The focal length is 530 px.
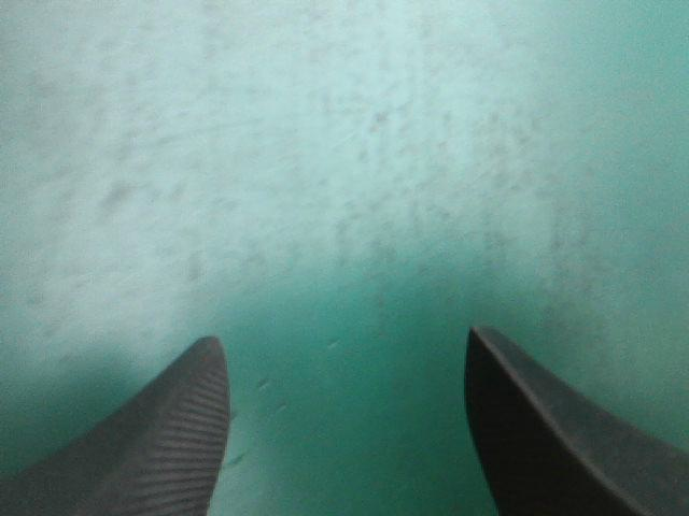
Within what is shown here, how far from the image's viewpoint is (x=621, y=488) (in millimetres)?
61

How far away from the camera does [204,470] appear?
10.1 cm

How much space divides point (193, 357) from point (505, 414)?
0.059 m

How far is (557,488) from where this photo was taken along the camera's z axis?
0.246 feet

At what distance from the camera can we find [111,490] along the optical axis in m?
0.065

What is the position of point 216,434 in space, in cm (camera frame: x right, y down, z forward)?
(-2.5, 4.1, 10.9)

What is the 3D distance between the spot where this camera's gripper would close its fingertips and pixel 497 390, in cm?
3.5

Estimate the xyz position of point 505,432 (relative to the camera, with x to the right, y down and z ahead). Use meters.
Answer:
(0.030, 0.036, 0.096)

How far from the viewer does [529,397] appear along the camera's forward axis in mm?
86

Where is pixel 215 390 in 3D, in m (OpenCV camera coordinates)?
(-0.025, 0.032, 0.108)

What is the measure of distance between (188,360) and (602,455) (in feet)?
0.234

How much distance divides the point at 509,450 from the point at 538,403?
1.6cm

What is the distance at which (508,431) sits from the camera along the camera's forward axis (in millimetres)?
95

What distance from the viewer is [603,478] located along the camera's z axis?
0.064 metres

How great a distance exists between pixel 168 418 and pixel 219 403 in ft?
0.087

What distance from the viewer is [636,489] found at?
6.1 centimetres

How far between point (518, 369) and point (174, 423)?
5.9 cm

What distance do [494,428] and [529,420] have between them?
0.018 metres

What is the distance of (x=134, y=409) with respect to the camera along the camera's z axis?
0.284 feet
